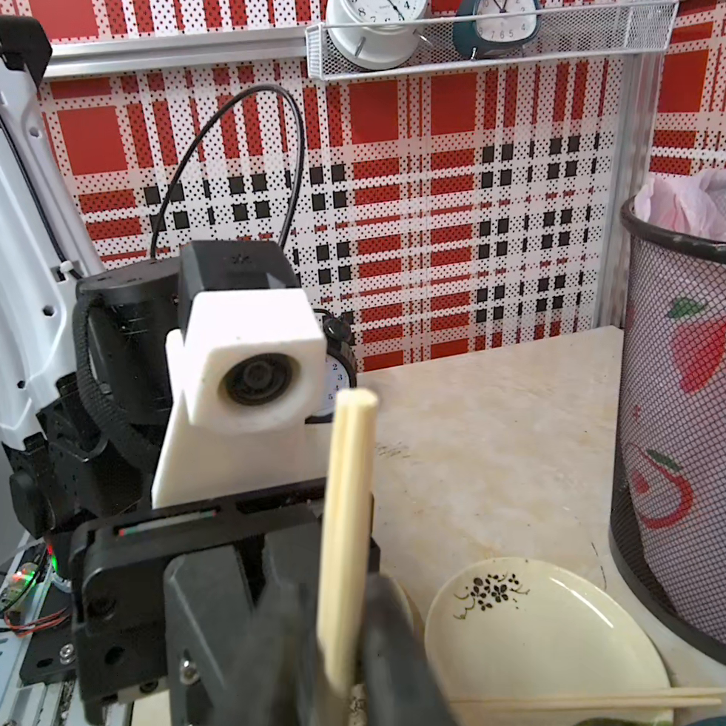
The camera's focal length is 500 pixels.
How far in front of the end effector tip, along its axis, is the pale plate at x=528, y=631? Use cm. 17.9 centimeters
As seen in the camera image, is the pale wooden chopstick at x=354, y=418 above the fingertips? yes
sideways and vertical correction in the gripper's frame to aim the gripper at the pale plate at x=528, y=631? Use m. right 0.151 meters; down 0.259 meters
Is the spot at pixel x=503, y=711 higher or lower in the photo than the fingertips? lower
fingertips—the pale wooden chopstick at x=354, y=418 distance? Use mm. 45 millimeters
